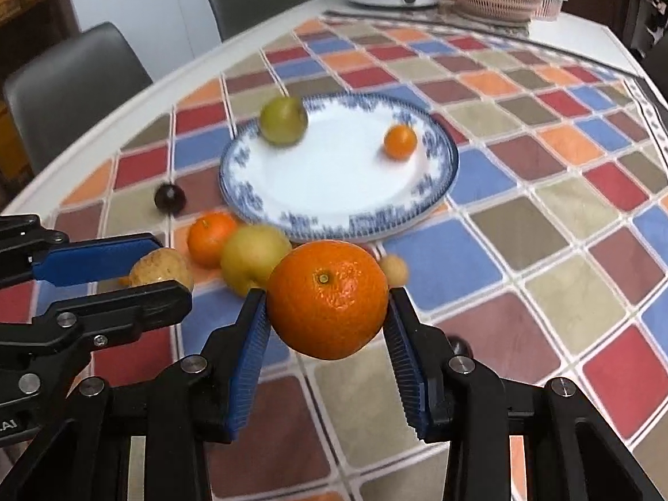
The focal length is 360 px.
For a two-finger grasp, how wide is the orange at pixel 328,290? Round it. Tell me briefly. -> roughly 4 cm
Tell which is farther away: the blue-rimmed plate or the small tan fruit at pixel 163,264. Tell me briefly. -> Farther: the blue-rimmed plate
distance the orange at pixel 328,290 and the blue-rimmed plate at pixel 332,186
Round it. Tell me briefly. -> Roughly 20 cm.
